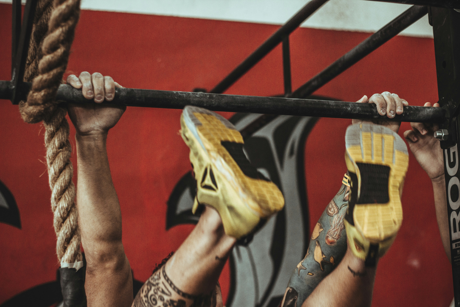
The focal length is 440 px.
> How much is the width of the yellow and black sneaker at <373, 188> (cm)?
9.7
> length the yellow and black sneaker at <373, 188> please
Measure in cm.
27.5
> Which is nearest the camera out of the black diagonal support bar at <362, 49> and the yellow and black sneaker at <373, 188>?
yellow and black sneaker
